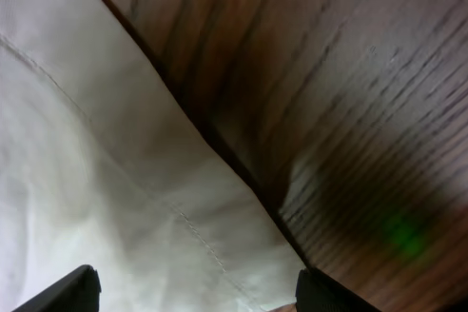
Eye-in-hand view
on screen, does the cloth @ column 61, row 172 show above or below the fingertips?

above

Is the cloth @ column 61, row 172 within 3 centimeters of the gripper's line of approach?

no

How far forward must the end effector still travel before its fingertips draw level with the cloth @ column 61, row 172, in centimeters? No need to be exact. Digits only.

3

